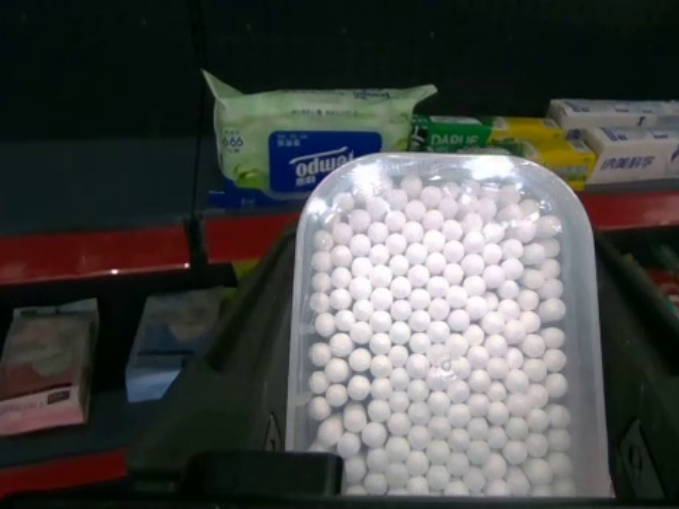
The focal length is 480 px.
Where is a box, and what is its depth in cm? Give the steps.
Pixel: (678, 151)
Edge pixels: (666, 128), (669, 176)
Size in pixels = sqrt((669 - 666)^2 + (176 - 128)^2) = 48 px
Real size ≈ 5.6 cm
Depth = focal length * real size / size in pixels = 480 * 5.6 / 48 = 56.0 cm
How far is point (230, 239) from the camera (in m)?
0.430
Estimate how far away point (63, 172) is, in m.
0.453
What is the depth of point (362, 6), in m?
0.634
